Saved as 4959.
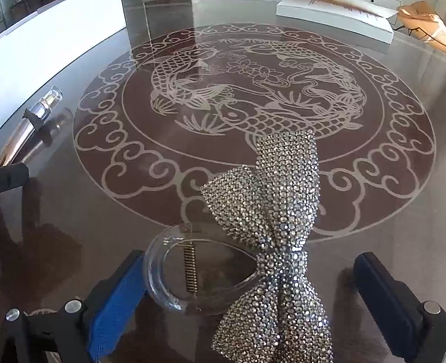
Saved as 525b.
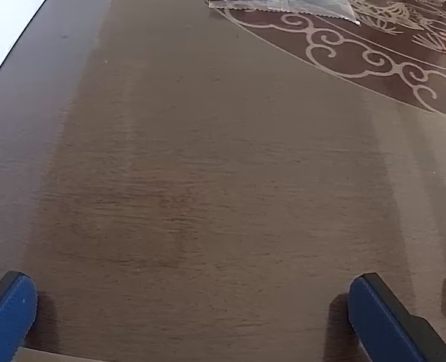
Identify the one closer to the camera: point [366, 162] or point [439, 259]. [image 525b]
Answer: point [439, 259]
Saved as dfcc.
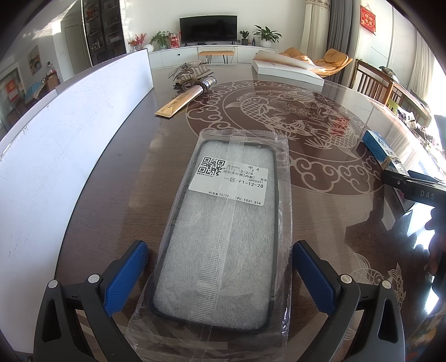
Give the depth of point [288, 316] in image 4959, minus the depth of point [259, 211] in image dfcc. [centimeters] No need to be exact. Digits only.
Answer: -5
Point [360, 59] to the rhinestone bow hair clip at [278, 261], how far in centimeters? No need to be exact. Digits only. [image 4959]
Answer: 29
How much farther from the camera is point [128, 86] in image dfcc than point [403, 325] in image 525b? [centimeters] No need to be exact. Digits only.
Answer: 14
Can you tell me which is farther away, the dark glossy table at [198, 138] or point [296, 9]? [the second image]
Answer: point [296, 9]
